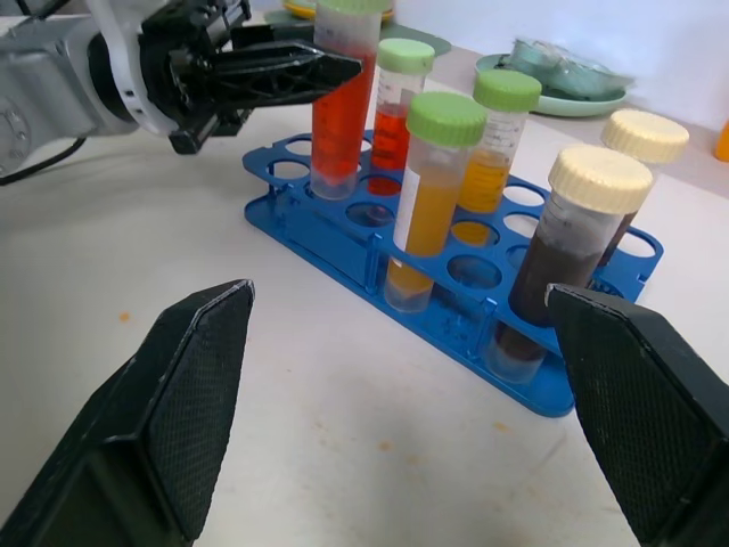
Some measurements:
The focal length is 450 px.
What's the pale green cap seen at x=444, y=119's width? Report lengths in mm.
31
